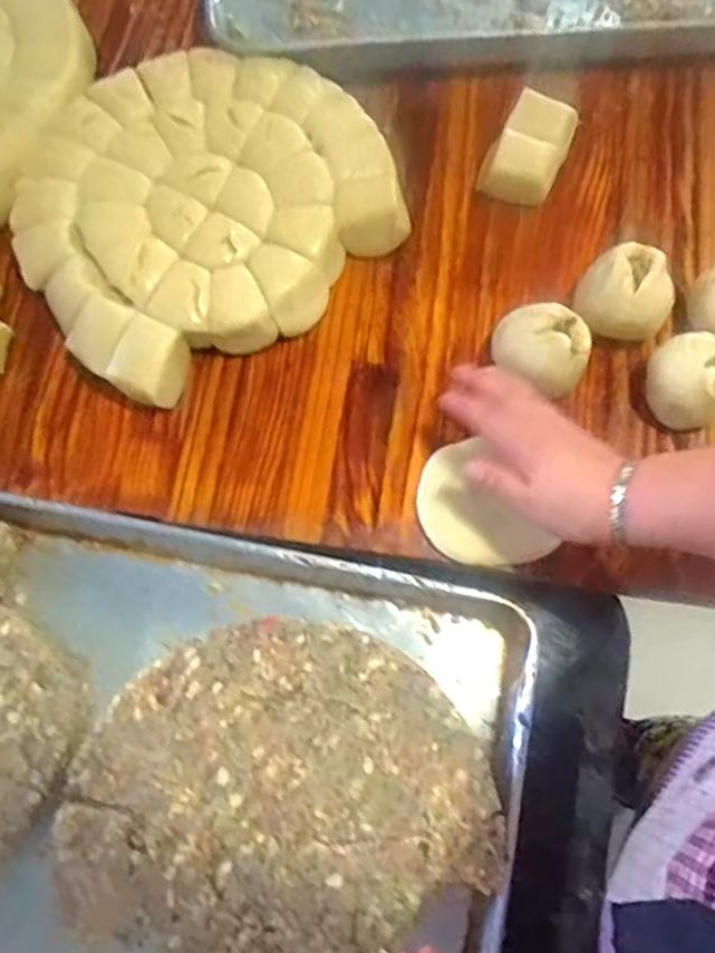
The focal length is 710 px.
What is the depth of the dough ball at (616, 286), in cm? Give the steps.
Edge pixels: (572, 298), (675, 298)
Real size: about 8.6 cm
Size in pixels = 675 - 572 = 103 px
Distance = focal length * real size / size in pixels = 710 * 8.6 / 103 = 59.3 cm
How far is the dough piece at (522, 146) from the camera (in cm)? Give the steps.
Edge pixels: (555, 98), (503, 202)
Real size: about 10.2 cm
Size in pixels = sqrt((555 - 503)^2 + (202 - 98)^2) = 116 px
Distance = focal length * real size / size in pixels = 710 * 10.2 / 116 = 62.4 cm
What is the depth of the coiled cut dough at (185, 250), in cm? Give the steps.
Edge pixels: (32, 291), (360, 106)
Real size: about 32.3 cm
Size in pixels = sqrt((360 - 32)^2 + (291 - 106)^2) = 377 px
Distance = focal length * real size / size in pixels = 710 * 32.3 / 377 = 60.8 cm
